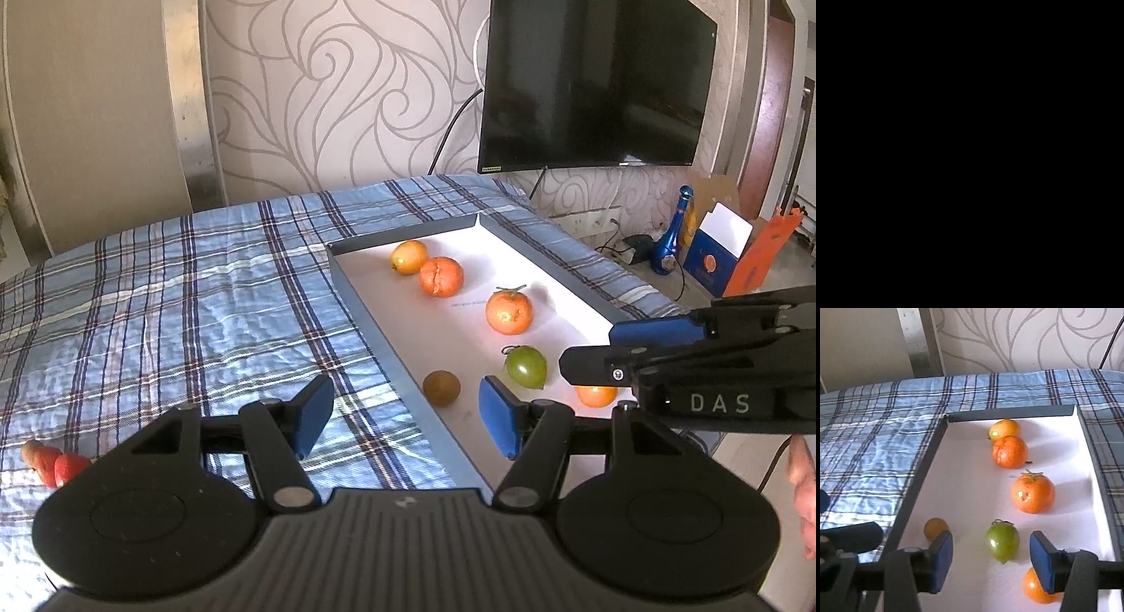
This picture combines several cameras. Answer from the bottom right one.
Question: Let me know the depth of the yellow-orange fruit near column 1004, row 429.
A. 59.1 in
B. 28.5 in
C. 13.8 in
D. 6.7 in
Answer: C

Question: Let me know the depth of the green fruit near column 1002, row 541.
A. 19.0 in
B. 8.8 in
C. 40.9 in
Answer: B

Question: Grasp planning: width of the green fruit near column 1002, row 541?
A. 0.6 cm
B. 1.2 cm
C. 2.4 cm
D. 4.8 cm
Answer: C

